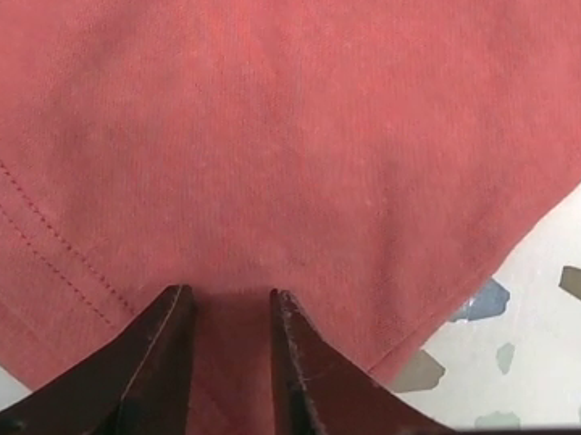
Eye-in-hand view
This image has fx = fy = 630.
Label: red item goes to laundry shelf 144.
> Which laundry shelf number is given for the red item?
The red item goes to laundry shelf 144.
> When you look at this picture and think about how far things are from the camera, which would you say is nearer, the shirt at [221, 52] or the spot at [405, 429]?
the spot at [405, 429]
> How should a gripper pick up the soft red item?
Pinch a fold of it gently between the fingers and lift slowly so it doesn't slip or snag.
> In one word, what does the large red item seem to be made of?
Fabric
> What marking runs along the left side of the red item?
Two parallel lines of stitching
